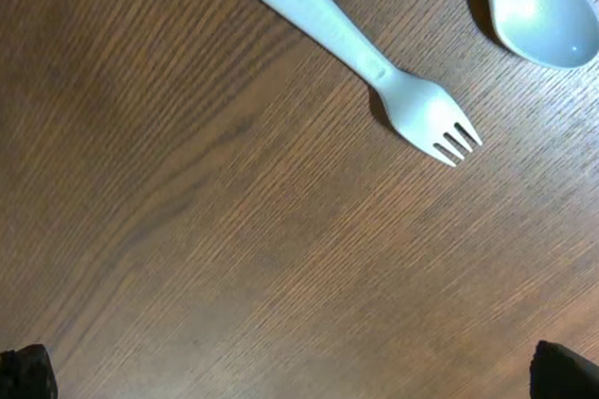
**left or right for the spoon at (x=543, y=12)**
right

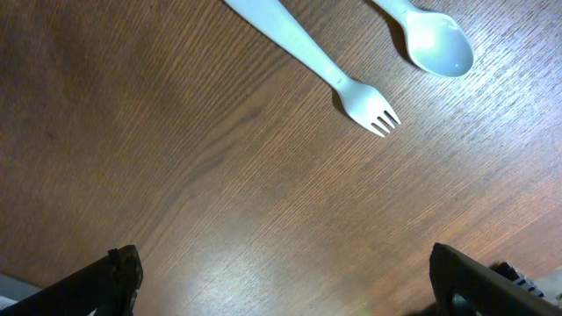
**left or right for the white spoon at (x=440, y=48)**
right

